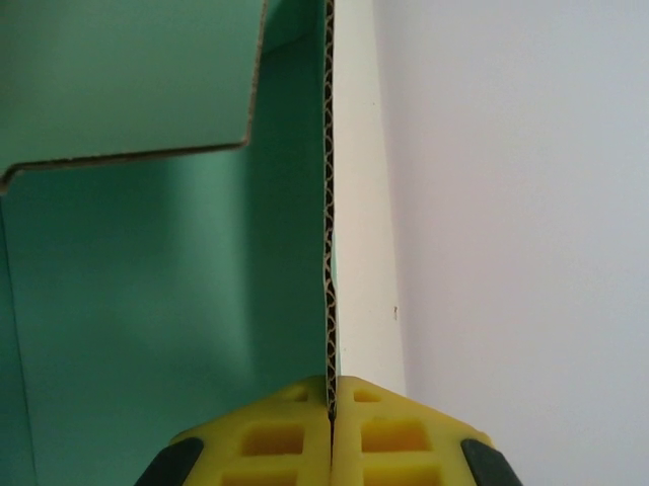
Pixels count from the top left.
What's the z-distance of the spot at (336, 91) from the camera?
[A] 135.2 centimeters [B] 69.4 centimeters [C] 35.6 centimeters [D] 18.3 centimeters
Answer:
C
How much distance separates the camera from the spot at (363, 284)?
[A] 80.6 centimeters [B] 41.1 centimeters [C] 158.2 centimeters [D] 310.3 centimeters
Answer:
B
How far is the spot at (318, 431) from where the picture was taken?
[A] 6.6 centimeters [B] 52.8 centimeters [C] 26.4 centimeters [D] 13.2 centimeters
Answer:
A
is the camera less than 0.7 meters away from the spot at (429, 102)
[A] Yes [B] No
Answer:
A
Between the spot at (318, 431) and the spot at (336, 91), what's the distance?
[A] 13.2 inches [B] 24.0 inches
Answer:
A
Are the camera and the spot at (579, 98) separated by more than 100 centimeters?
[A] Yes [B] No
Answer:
B
